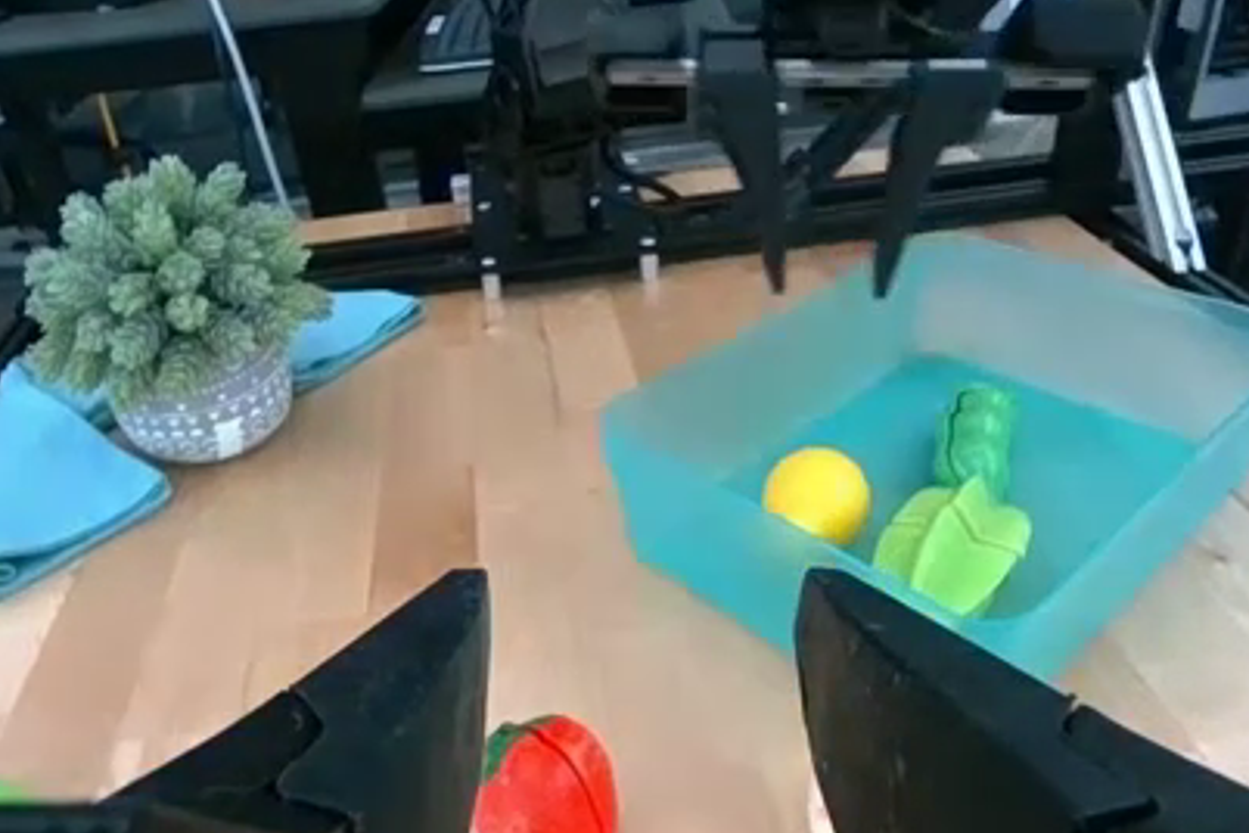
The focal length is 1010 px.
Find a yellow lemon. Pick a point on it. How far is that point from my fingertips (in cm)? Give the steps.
Where the fingertips would meet: at (640, 612), depth ≈ 11.0 cm
Yellow lemon: at (818, 486), depth ≈ 40.7 cm
Ahead = object depth − fingertip depth = 40.7 − 11.0 = 29.7 cm
Right of the fingertips ≈ 10.0 cm
Down from the fingertips ≈ 0.1 cm
Distance = √(ahead² + right² + down²) = √(29.7² + 10.0² + 0.1²) = 31.3 cm
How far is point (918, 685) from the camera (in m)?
0.077
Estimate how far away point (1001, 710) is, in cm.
7.2
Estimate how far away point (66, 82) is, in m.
0.934
